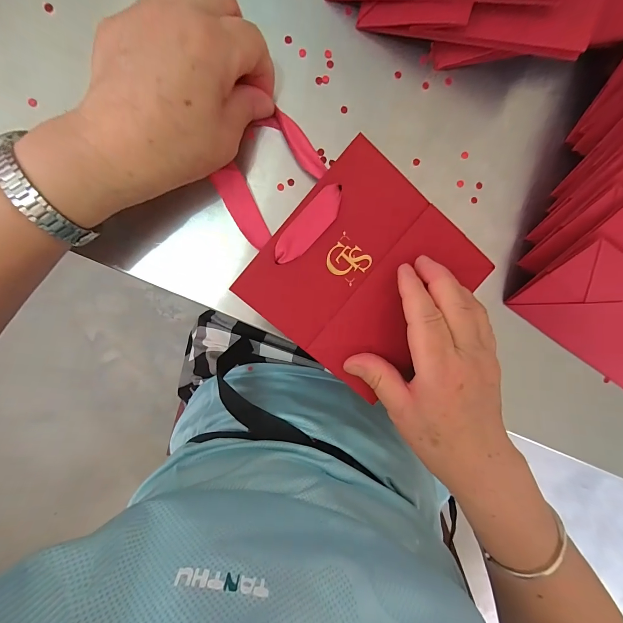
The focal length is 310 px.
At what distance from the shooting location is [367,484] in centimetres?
25.4

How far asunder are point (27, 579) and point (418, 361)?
215mm

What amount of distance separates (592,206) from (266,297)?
0.726ft

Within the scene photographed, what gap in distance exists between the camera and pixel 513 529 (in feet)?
0.641

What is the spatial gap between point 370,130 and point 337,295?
4.68 inches

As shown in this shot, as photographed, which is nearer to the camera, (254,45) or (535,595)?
(254,45)

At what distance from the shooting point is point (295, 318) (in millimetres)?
228

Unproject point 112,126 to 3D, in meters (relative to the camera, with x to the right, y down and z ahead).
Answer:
(-0.094, -0.087, 0.148)

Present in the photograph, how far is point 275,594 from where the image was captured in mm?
150

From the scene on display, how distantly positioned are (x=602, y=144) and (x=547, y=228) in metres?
0.060

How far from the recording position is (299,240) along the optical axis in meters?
0.215

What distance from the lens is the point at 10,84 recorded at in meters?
0.284

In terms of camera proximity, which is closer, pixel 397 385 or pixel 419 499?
pixel 397 385

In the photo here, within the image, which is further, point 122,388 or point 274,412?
point 122,388

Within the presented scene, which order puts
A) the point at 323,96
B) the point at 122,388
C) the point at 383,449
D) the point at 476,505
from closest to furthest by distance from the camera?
the point at 476,505
the point at 323,96
the point at 383,449
the point at 122,388

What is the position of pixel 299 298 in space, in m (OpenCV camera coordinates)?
(-0.009, -0.009, 0.224)

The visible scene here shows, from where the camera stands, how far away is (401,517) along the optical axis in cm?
24.7

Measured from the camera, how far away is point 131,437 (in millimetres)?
1141

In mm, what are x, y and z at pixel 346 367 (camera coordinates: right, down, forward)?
(25, 41, 228)

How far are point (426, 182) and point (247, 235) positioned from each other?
13.5 centimetres

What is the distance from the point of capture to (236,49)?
0.524 ft

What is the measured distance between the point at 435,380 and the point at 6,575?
22.0 cm

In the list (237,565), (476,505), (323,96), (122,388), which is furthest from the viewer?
(122,388)
